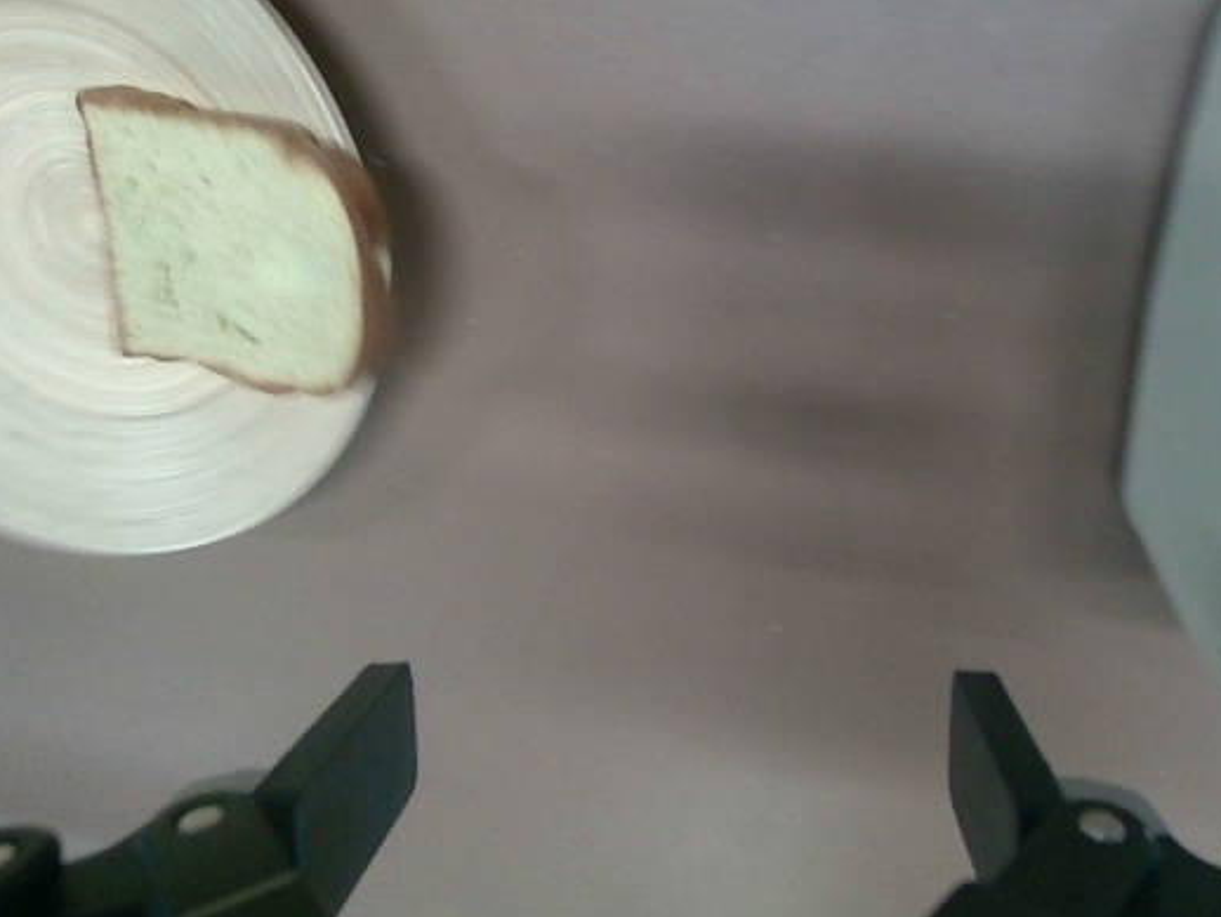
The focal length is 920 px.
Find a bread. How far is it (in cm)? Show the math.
Location: (243, 225)
Edge pixels: (105, 217), (388, 281)
Span in pixels = √((388 - 105)² + (281 - 217)²) = 290 px
Actual span ≈ 12.1 cm
Depth = focal length · actual span / span in pixels = 920 · 12.1 / 290 = 38.4 cm
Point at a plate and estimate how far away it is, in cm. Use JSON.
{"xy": [123, 456], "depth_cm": 42.8}
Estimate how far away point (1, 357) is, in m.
0.425
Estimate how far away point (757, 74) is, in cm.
35.5
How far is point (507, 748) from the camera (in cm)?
48.4
